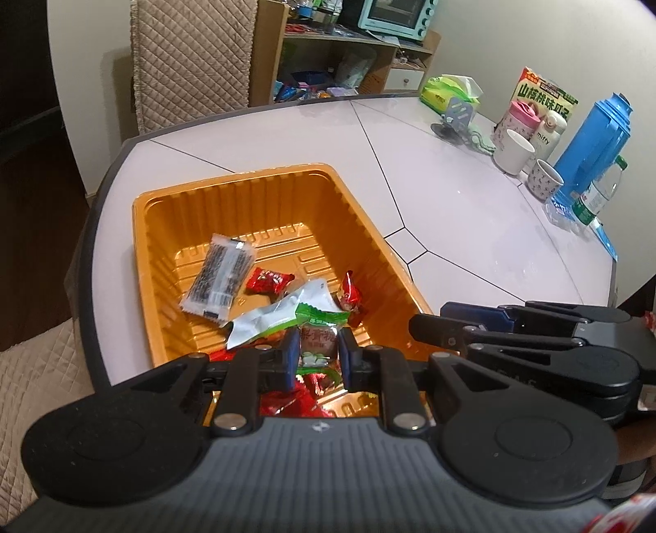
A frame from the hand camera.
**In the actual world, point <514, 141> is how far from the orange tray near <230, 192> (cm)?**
The 3D distance between point <514, 141> and the orange tray near <230, 192> comes to 61.1 centimeters.

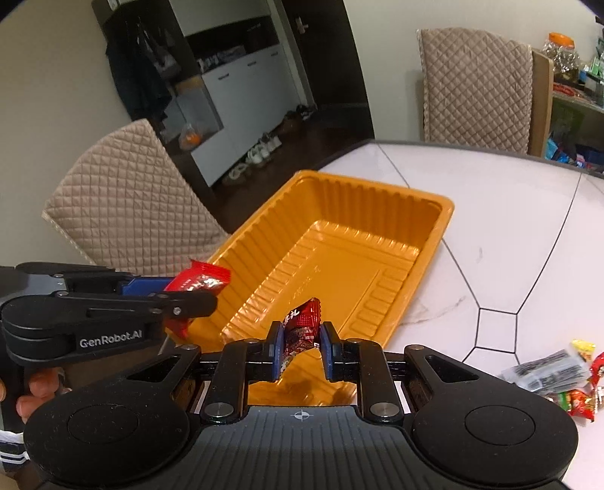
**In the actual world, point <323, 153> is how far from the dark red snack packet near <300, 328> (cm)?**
The 3D distance between point <323, 153> and the dark red snack packet near <300, 328> comes to 216.6 centimeters.

